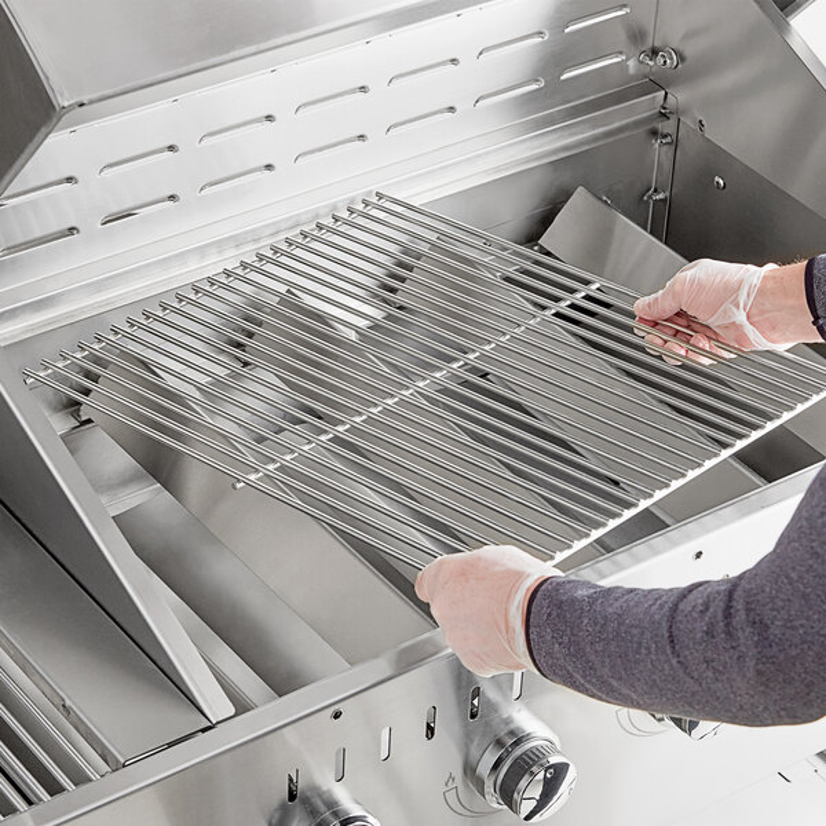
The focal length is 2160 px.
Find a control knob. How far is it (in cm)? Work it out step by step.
Pixel: (525, 771)
Edge pixels: (497, 735), (556, 810)
Size in pixels = sqrt((556 - 497)^2 + (810 - 735)^2) = 95 px
Actual size: about 7.6 cm
Distance = focal length * actual size / size in pixels = 2160 * 7.6 / 95 = 172.8 cm
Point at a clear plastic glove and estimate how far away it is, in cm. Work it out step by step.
Pixel: (719, 310)
Edge pixels: (635, 311), (801, 296)
Size in pixels = sqrt((801 - 635)^2 + (311 - 296)^2) = 167 px
Actual size: about 15.7 cm
Distance = focal length * actual size / size in pixels = 2160 * 15.7 / 167 = 203.1 cm
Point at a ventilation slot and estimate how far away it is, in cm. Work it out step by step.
Pixel: (139, 209)
Edge pixels: (101, 222), (179, 198)
Size in pixels = sqrt((179 - 101)^2 + (222 - 198)^2) = 82 px
Actual size: about 7.5 cm
Distance = focal length * actual size / size in pixels = 2160 * 7.5 / 82 = 197.6 cm
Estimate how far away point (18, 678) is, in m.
1.766
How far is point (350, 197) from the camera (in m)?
2.145
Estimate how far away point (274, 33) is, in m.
1.779
